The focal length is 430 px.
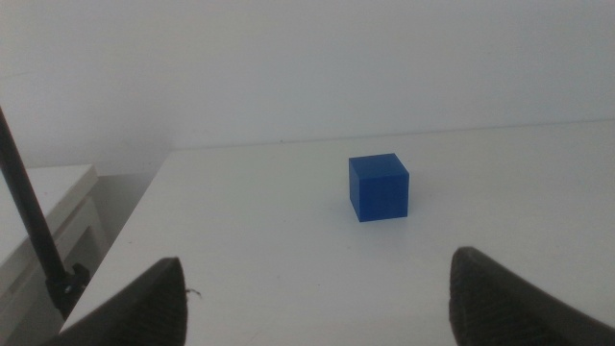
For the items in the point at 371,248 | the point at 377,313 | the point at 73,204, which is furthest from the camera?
the point at 73,204

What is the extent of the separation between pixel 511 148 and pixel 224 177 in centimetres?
38.0

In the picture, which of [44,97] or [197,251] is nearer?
[197,251]

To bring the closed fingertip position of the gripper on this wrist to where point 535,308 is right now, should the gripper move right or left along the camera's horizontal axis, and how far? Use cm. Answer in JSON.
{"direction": "right", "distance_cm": 3.9}

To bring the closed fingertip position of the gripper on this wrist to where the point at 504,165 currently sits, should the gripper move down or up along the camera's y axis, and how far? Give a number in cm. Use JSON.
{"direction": "up", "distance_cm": 4.0}

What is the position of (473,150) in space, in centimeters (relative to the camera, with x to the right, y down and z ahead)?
(21.5, -3.3, 58.3)

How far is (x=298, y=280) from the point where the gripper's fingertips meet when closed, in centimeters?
26.6

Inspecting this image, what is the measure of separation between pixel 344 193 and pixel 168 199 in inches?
8.35

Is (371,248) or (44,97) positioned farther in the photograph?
(44,97)

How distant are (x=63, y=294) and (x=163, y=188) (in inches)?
6.27

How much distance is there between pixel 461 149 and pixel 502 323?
1.729ft

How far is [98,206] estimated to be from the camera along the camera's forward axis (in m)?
0.710

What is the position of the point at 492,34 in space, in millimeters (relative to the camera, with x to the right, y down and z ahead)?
(241, -189, 584)

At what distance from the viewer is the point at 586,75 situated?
23.97 inches

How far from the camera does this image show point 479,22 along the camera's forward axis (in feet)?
1.895

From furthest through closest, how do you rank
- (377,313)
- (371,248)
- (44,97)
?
(44,97), (371,248), (377,313)

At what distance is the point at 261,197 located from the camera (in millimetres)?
511

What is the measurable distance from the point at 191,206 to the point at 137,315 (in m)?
0.433

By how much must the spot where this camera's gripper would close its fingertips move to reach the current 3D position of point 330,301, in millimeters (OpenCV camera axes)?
(11, 73, 232)

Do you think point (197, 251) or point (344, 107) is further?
point (344, 107)

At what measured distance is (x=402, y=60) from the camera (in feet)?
1.968

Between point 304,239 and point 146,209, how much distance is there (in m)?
0.203

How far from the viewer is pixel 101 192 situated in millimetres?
699

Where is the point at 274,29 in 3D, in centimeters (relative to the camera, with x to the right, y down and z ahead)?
(-5.0, -19.4, 58.0)

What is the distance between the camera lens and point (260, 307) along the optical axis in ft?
1.155

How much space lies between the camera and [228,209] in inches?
19.46

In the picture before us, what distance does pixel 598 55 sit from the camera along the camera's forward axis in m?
0.596
